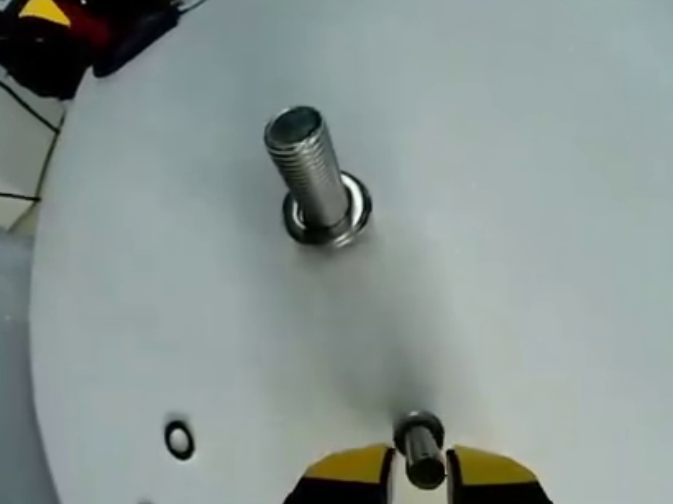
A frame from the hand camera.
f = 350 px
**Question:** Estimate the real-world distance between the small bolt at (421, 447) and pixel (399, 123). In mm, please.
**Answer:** 154 millimeters

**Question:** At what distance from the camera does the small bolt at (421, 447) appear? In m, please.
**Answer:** 0.102 meters

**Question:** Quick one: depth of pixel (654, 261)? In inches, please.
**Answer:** 4.8 inches

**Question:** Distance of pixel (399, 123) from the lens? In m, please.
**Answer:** 0.176 meters

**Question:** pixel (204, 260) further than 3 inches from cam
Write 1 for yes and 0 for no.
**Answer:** 1

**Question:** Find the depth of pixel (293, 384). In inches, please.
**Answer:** 5.4 inches

